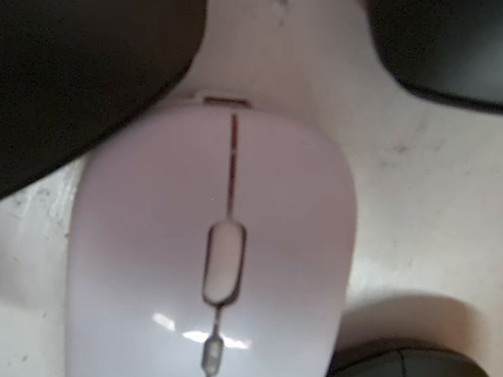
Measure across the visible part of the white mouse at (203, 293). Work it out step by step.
Physical size ≈ 5.4 cm
Endpoints: (67, 284), (343, 304)
Size in the image = √((343 − 67)² + (304 − 284)²) = 277 px
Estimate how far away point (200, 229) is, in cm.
8.2
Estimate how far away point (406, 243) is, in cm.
11.7
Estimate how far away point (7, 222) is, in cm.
10.3
